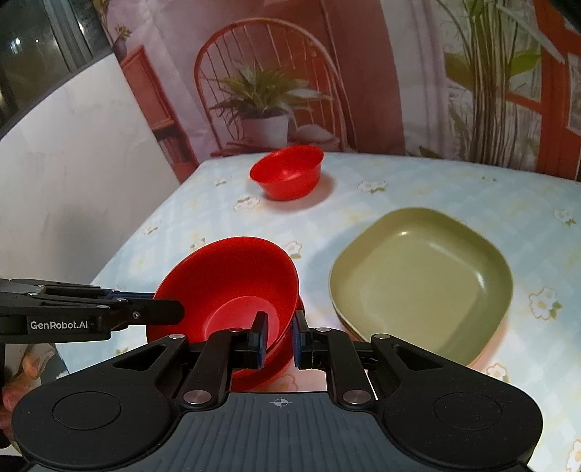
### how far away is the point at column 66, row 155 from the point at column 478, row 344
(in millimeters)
about 1350mm

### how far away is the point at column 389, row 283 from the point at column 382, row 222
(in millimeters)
about 60mm

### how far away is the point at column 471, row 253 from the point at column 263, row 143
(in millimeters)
about 594mm

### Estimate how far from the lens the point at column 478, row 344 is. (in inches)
about 6.5in

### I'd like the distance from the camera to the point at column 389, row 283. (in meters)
about 0.244m

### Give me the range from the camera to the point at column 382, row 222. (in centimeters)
about 25.5cm

